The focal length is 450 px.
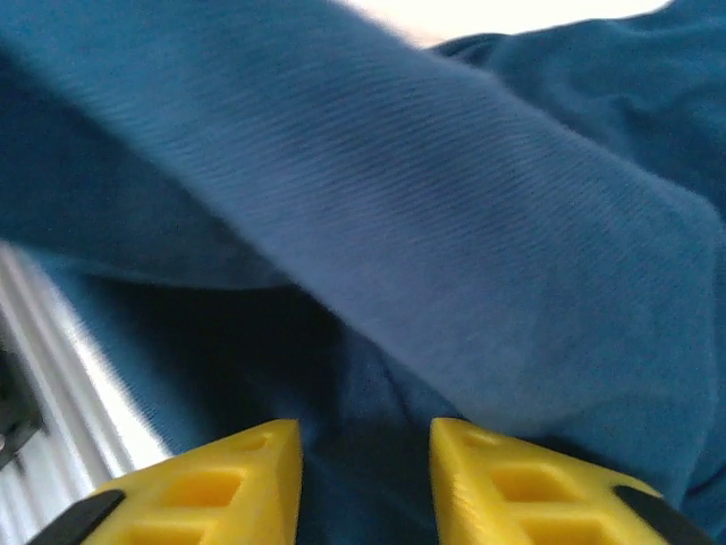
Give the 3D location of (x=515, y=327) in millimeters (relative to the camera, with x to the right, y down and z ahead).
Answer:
(24, 8, 67)

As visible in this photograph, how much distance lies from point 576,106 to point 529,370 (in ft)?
0.72

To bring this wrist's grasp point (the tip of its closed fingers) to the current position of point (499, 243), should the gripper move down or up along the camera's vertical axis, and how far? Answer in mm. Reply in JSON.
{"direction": "up", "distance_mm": 39}

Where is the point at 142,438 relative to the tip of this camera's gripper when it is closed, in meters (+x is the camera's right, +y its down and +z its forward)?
(-0.143, 0.073, 0.198)

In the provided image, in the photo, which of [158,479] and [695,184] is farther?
[695,184]

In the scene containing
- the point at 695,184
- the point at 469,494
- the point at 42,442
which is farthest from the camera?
the point at 42,442

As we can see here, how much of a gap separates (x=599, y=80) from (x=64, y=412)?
40.9cm

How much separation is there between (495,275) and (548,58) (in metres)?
0.24

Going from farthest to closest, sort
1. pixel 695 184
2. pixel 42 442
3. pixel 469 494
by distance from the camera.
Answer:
pixel 42 442 > pixel 695 184 > pixel 469 494

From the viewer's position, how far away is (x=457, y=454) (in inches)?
2.89

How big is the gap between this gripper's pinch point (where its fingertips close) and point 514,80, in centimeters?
24.2

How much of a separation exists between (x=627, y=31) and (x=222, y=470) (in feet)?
0.94

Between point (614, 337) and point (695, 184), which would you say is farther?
point (695, 184)

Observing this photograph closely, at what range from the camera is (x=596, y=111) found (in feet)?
0.76

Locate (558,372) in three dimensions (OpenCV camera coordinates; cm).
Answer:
(3.1, 1.5, 6.9)

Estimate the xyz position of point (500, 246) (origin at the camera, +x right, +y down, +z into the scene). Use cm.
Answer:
(2.1, -0.4, 6.4)

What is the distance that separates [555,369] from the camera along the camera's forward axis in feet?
0.23

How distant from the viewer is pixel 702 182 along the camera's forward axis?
21.2cm

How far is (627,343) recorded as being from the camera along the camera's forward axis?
6.9 centimetres

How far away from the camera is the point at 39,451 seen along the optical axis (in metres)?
0.32

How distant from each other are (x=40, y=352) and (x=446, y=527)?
385 mm

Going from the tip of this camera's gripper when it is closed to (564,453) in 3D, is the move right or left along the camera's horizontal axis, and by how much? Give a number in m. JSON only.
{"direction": "right", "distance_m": 0.035}

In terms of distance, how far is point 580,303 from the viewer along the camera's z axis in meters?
0.07

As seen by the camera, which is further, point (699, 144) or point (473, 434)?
point (699, 144)

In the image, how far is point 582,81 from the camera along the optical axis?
24.0cm

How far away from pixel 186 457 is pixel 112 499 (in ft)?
0.04

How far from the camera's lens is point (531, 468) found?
70 millimetres
